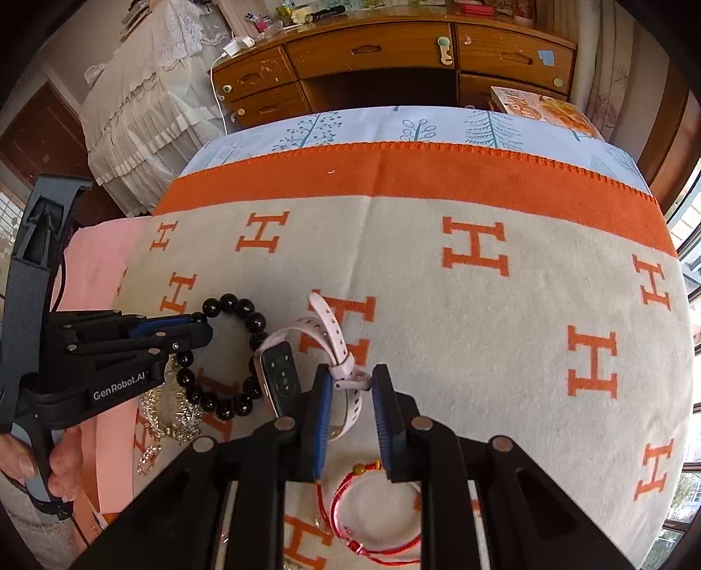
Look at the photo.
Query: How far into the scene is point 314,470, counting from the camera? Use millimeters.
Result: I'd estimate 66 millimeters.
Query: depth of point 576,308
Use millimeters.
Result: Around 130 millimeters.
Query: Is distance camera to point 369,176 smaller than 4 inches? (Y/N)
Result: N.
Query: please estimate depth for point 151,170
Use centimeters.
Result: 101.1 centimeters or so.
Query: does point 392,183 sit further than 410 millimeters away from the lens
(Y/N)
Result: N.
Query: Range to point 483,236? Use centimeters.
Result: It's roughly 16.6 centimeters from the lens.
